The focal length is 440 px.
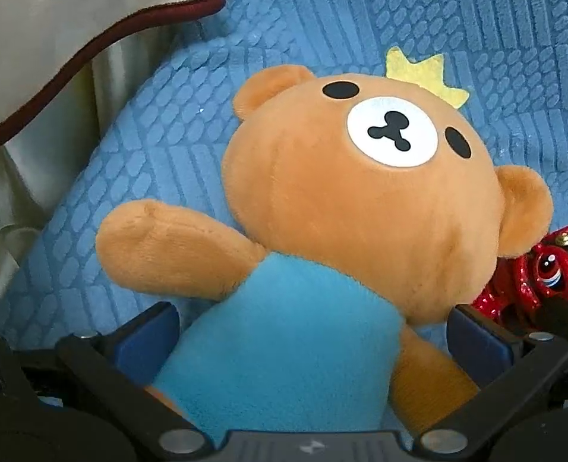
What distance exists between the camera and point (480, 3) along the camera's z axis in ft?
0.794

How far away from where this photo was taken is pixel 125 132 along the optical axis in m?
0.207

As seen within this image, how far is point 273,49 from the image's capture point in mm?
260

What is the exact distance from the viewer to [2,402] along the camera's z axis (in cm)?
6.5

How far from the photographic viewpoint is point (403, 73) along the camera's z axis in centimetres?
28.6

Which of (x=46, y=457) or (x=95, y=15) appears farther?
(x=95, y=15)

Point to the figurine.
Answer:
[559,278]

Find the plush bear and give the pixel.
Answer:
(363,213)

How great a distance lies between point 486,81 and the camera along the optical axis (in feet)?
0.962

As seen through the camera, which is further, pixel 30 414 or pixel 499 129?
pixel 499 129

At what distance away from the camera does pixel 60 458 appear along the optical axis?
0.055 meters

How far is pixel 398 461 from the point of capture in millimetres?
57

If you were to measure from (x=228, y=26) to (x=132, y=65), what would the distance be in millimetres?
66

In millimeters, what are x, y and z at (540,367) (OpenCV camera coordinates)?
(54, 30, 78)

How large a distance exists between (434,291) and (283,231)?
50 mm

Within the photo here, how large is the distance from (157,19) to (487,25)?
216 millimetres

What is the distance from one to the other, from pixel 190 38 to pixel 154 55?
24 mm

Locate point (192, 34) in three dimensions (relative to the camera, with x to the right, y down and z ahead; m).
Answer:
(-0.056, -0.115, 0.238)

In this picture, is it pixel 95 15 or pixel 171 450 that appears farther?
pixel 95 15
